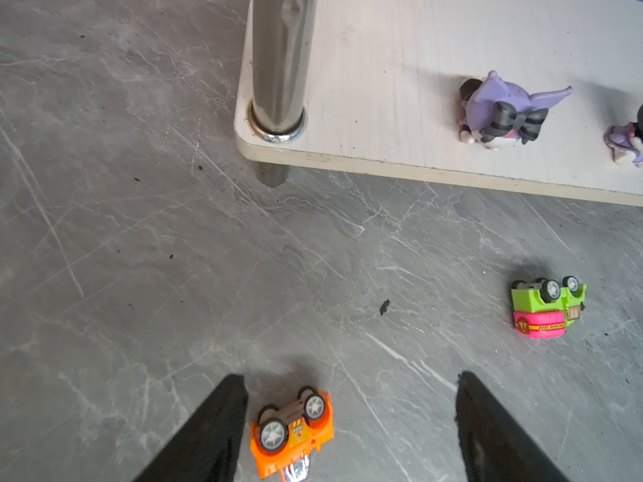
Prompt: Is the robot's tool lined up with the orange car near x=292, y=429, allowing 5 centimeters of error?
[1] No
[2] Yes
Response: 1

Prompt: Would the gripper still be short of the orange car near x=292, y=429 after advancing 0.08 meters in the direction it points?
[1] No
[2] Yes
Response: 1

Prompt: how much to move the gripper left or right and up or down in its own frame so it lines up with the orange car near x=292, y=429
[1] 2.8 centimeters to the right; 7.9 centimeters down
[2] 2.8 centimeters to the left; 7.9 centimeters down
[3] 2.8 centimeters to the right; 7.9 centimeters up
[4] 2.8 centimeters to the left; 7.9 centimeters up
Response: 2

